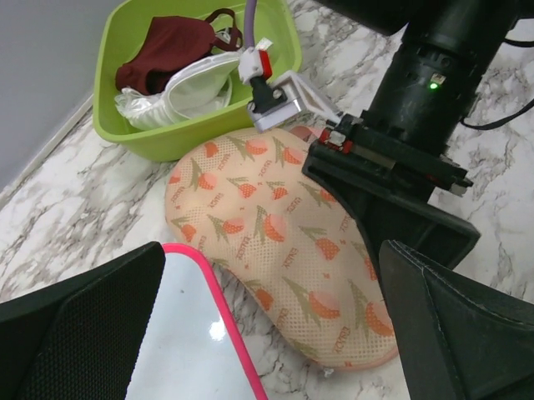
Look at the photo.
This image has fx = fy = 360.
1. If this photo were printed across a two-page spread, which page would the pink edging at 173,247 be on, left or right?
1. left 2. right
1
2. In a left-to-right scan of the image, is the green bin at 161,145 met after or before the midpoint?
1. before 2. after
1
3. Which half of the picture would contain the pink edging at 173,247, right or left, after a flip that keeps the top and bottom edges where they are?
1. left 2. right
2
